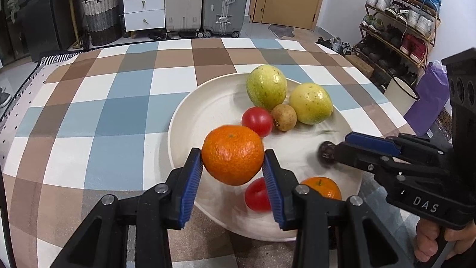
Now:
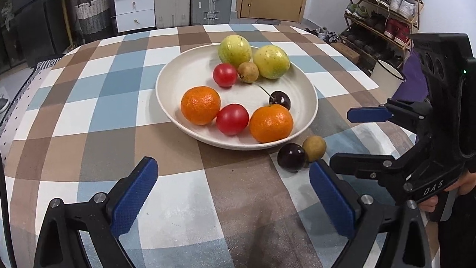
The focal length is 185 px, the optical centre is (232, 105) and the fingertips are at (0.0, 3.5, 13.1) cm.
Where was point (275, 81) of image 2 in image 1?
[311, 127]
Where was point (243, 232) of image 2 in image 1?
out of view
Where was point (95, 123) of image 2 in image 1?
[91, 177]
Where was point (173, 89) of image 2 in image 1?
[189, 136]
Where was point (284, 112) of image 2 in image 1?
[333, 188]
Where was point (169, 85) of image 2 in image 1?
[185, 129]
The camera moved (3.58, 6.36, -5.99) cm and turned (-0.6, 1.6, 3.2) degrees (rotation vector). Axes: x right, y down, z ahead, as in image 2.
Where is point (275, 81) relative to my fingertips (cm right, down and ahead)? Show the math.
Match in image 1: (311, 127)
Lens distortion: small
Without the rotation = (311, 127) rotated by (0.6, -1.6, -3.2) degrees = (306, 121)
Disparity in y = 121 − 81 = 40 px
Pixels from centre = 121 − 105 = 16 px
Depth = (focal length × move down − pixels from centre × move ahead) / disparity = (185 × 6.36 − 16 × (-5.99)) / 40 = (1176.6 − (-95.84)) / 40 = 1272.44 / 40 = 31.8 cm
Right of the camera ≈ 7.5 cm
Down from the camera ≈ -4.3 cm
From the fingertips = (right, down, depth) − fingertips = (7.5, -4.3, 31.8) − (0.0, 3.5, 13.1) = (7.5, -7.8, 18.7) cm
Between the fingers? no
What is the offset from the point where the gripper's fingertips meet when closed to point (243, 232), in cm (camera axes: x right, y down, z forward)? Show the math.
Match in image 1: out of view, so can't triangulate
Estimated depth ≈ 14.3 cm
Right of the camera ≈ 1.0 cm
Down from the camera ≈ 11.9 cm
From the fingertips = (right, down, depth) − fingertips = (1.0, 11.9, 14.3) − (0.0, 3.5, 13.1) = (1.0, 8.4, 1.2) cm
Between the fingers? no
